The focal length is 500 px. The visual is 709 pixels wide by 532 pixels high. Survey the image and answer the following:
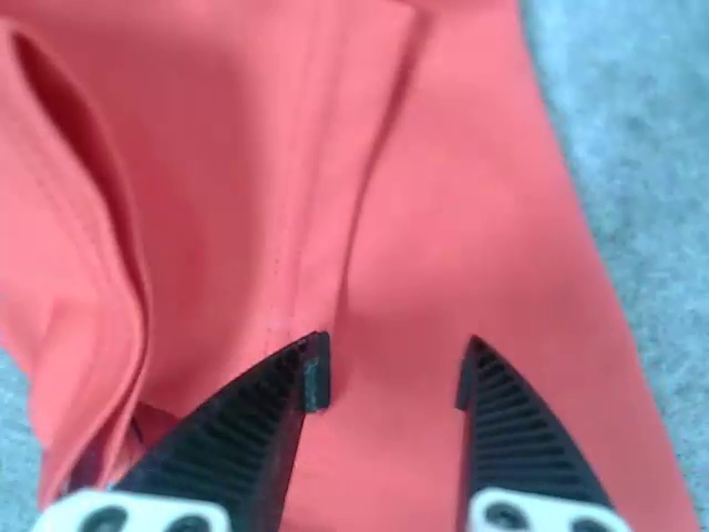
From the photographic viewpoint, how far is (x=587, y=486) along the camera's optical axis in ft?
0.265

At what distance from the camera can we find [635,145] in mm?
123

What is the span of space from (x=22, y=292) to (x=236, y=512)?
92 mm

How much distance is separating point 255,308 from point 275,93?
0.188ft

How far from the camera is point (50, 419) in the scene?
136 mm

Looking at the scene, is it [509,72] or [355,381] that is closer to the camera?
[509,72]

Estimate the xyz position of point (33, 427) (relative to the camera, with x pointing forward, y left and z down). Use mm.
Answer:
(137, 91, 44)

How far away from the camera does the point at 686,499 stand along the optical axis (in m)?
0.161

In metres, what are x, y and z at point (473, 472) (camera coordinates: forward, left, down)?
(0.084, -0.018, 0.035)

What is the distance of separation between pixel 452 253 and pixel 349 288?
0.029 meters

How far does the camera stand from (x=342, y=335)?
138mm

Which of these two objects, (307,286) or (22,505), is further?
(22,505)

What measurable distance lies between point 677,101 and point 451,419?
10.1 cm

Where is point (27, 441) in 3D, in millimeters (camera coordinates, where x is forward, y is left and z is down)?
(149, 101, 52)

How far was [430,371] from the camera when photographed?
0.465 feet

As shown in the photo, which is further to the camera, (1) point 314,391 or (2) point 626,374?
(2) point 626,374

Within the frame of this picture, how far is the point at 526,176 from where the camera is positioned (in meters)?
0.123

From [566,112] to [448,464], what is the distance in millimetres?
103

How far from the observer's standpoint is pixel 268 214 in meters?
0.131

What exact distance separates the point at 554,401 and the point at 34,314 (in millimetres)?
143

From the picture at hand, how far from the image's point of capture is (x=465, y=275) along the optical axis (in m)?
0.134
